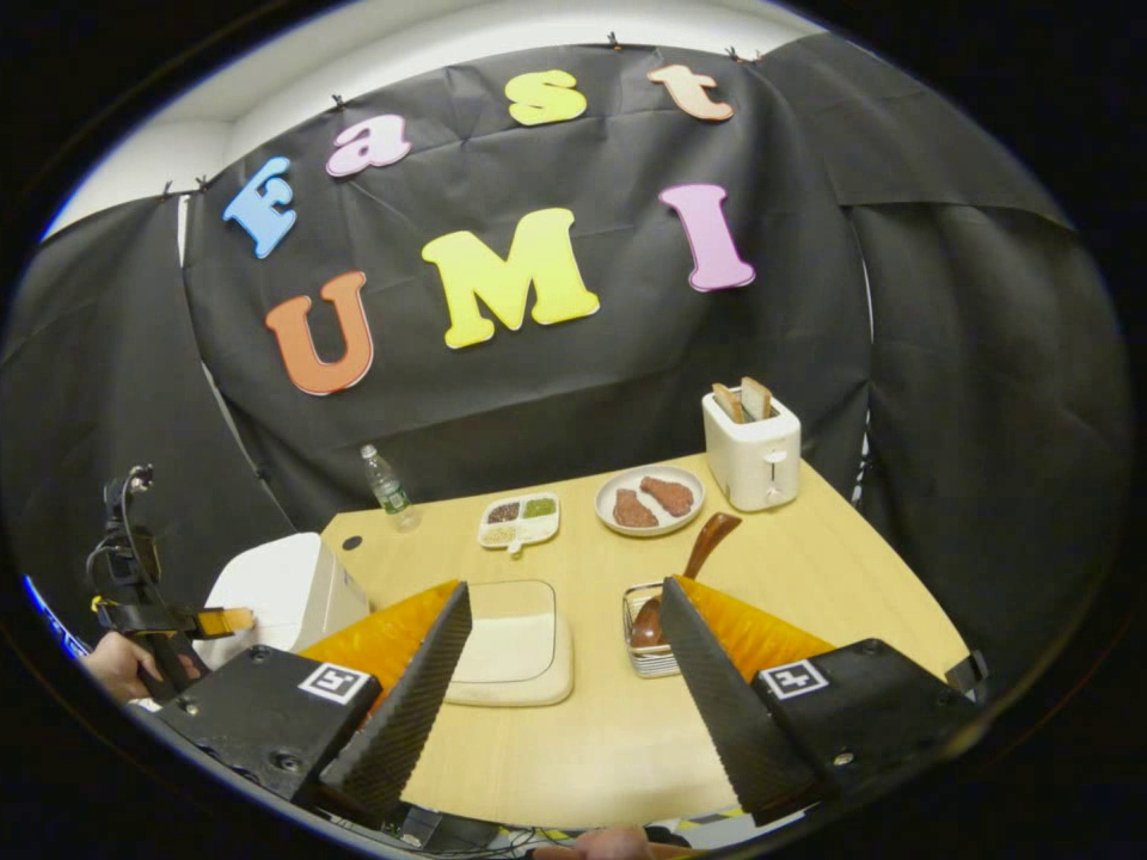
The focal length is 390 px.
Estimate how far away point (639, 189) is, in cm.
71.3
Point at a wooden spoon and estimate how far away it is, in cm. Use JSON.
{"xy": [718, 527], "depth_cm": 34.2}
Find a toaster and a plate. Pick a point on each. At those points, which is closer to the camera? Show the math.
Toaster: at (750, 449), depth ≈ 53.4 cm
Plate: at (629, 481), depth ≈ 75.3 cm
Compare the depths: 53.4 < 75.3
Closer: toaster
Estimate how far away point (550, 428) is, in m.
0.895
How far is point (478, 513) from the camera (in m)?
0.801
